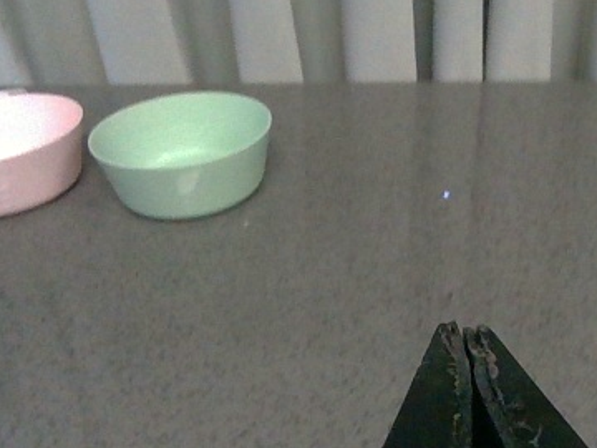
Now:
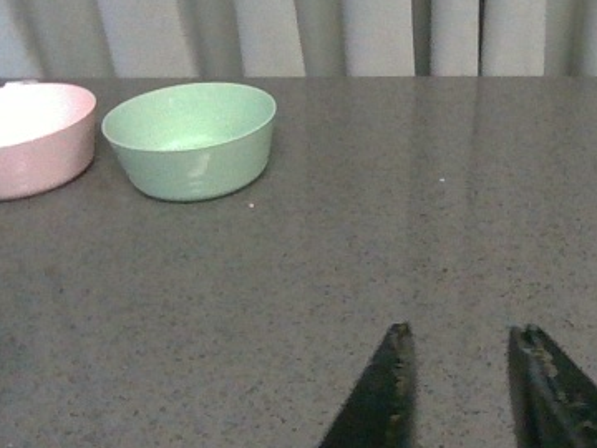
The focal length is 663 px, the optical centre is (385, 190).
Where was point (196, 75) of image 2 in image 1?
[190, 81]
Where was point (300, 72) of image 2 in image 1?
[298, 77]
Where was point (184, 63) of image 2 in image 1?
[178, 68]
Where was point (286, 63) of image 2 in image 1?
[283, 69]
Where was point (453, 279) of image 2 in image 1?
[459, 306]
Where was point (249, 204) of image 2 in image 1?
[243, 223]
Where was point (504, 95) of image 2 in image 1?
[510, 102]
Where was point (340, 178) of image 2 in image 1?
[339, 193]
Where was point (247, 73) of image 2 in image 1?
[243, 79]
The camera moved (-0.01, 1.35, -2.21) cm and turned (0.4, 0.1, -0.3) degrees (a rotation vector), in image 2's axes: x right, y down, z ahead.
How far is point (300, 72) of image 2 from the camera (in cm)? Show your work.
Same point in image 1: (298, 77)
Lens distortion: small
Without the rotation = (298, 77) rotated by (-0.4, -0.1, 0.3) degrees = (298, 81)
Shift in y = 81 - 72 = 9 px, too small to triangulate
Depth by eye ≈ 67.5 cm
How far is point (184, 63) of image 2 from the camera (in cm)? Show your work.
Same point in image 1: (178, 68)
Lens distortion: small
Without the rotation = (178, 68) rotated by (-0.4, -0.1, 0.3) degrees = (178, 72)
Shift in y = 72 - 63 = 9 px, too small to triangulate
Depth by eye ≈ 67.4 cm
